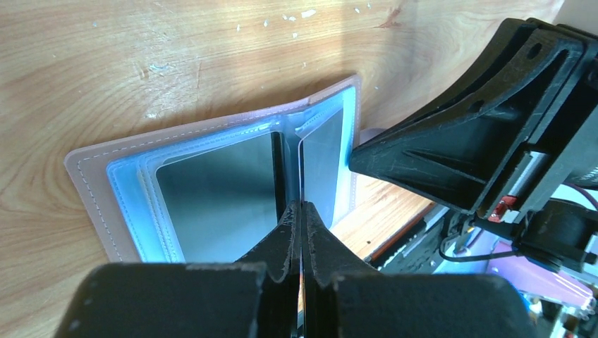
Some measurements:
- closer: pixel 501,313 or pixel 393,149: pixel 501,313
- pixel 423,192 depth value: 18.7 cm
- pixel 299,83 range from camera: 16.4 cm
- pixel 552,238 camera range: 37.6 cm
- pixel 82,23 to pixel 423,192 straight line: 18.1 cm
